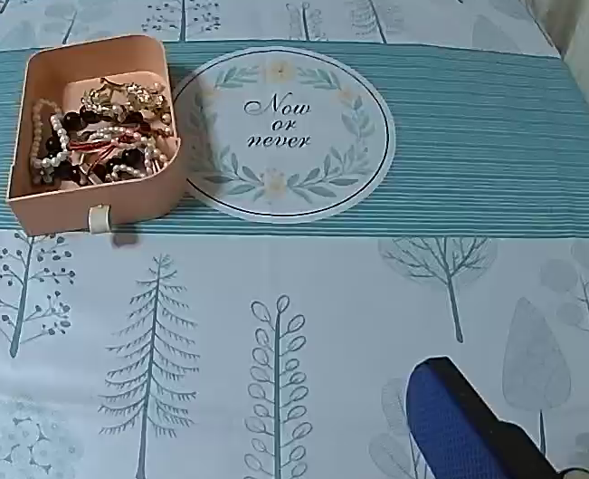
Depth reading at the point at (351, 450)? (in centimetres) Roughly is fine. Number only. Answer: 34
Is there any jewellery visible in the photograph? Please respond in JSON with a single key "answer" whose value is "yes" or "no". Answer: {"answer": "yes"}
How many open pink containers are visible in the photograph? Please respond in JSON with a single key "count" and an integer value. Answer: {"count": 1}
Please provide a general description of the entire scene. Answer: A surface is covered with a pale cloth printed with stylised trees and a teal striped band, on which an oval floral design bears a written phrase. An open pink container holding beaded items stands towards the upper left. A blue and black object, which may be part of the gripper, extends into view from the lower right.
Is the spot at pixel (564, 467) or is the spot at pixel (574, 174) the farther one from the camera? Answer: spot at pixel (574, 174)
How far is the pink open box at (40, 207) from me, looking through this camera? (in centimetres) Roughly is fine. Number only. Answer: 37
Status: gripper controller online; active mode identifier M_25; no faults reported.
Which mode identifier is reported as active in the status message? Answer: The active mode identifier is M_25.
